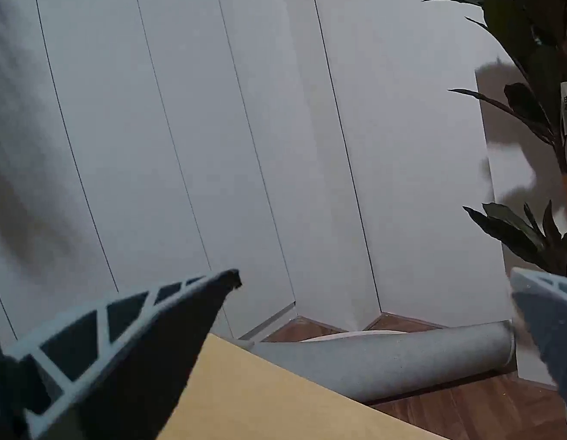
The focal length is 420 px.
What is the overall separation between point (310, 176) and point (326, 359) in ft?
2.619

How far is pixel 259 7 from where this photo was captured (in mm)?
1779

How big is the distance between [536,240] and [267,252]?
143.6 cm

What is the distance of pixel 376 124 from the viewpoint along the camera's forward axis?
1.763 metres

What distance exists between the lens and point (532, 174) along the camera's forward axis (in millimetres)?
1136

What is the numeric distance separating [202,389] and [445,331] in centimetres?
107.8

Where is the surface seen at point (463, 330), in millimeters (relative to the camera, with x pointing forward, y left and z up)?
(1442, -622, -409)

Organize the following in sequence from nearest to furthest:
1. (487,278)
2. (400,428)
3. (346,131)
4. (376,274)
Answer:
(400,428) → (487,278) → (346,131) → (376,274)

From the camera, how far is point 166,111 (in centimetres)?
184.9

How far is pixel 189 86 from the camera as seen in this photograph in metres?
1.901

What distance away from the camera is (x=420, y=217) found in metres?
1.763

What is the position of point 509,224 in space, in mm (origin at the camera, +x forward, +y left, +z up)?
(1029, -588, -26)

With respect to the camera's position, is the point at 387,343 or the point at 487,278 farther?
the point at 487,278

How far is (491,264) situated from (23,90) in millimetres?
1867

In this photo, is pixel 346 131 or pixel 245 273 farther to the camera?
pixel 245 273

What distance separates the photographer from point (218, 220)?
2043 millimetres

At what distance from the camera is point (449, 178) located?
1572mm
